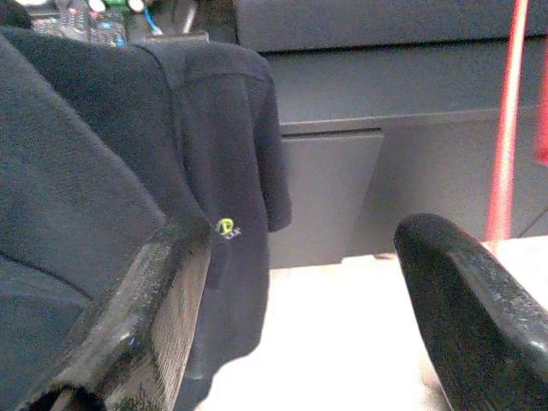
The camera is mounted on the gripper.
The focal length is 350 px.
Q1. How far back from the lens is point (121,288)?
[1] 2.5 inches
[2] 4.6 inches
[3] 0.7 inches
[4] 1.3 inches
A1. 1

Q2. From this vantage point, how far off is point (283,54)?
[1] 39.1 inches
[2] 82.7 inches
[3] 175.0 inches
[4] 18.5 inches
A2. 4

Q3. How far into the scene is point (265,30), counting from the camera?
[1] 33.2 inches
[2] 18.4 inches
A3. 2

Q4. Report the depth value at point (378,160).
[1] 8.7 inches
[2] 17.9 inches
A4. 2

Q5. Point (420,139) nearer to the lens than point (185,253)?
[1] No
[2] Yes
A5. 1

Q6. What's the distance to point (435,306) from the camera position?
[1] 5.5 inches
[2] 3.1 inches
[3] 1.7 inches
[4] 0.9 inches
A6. 2

